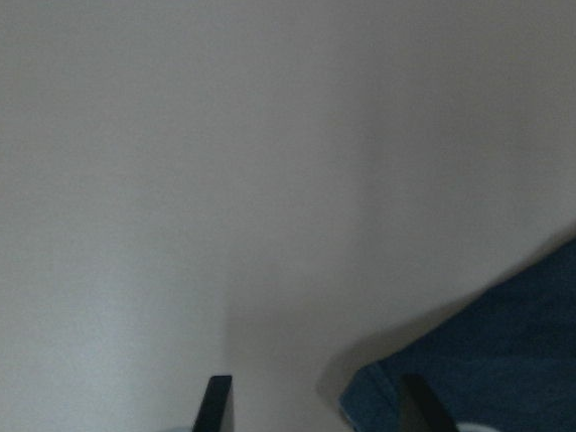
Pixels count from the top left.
> what depth is the spot at pixel (362, 226) at
(Unit: centimeters)
21.4 cm
> Can you tell how far the spot at pixel (498, 224) is from the camera in centimeters?
22.1 cm
> the camera and the spot at pixel (252, 88) less than 36 cm apart? Reply YES or NO.
YES
> In three-dimensional space, how far apart are the spot at pixel (565, 101) and the spot at pixel (420, 38) in centimeters?
7.8 cm
> depth of the spot at pixel (334, 371)
(Unit: centimeters)
20.6 cm
> How far does the spot at pixel (314, 175) lie from the point of view of this shot in centimeters?
21.3 cm
> From where this photo was taken, how far away is the spot at pixel (565, 101) in centimeters?
23.1 cm
